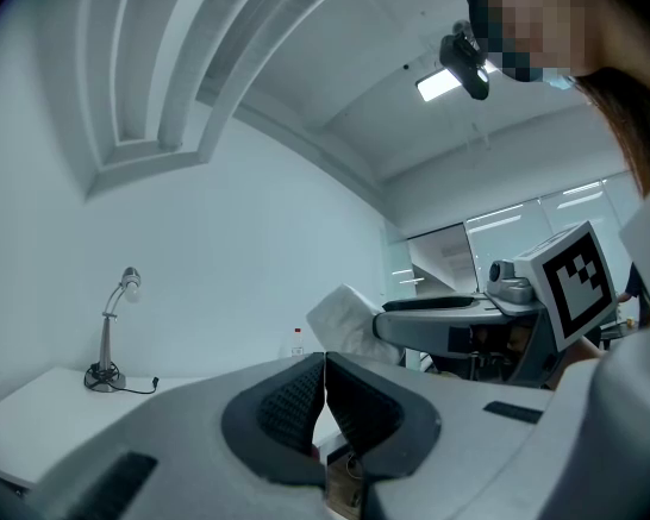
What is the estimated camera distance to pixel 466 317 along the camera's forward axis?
0.104 m

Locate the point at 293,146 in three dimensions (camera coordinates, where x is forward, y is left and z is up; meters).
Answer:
(1.615, 0.311, 1.129)

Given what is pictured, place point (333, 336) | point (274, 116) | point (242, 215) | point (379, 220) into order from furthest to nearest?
point (379, 220) > point (274, 116) > point (242, 215) > point (333, 336)

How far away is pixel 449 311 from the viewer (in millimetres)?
119

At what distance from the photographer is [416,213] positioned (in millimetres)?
2466

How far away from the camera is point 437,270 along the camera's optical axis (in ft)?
10.800

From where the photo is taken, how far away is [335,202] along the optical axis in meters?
1.616

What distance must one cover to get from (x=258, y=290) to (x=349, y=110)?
2.326m

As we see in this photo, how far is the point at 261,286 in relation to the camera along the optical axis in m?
0.955

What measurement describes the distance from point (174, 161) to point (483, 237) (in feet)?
10.112

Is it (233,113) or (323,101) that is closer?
(233,113)

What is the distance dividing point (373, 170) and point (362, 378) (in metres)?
3.158

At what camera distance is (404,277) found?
228.3cm

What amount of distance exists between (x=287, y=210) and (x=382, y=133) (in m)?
1.980

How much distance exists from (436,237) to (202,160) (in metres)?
3.038

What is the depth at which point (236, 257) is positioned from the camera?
0.890 metres

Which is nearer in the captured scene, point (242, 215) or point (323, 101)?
point (242, 215)

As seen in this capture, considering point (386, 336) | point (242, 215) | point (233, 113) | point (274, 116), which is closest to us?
point (386, 336)

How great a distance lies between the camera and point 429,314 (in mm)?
124

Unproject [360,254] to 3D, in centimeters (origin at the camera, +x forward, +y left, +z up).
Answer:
(171.3, -33.8, 5.8)

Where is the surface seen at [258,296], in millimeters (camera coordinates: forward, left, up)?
(931, 359, -200)

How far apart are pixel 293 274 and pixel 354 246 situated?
75.0 centimetres

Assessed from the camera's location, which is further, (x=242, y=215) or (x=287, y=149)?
(x=287, y=149)
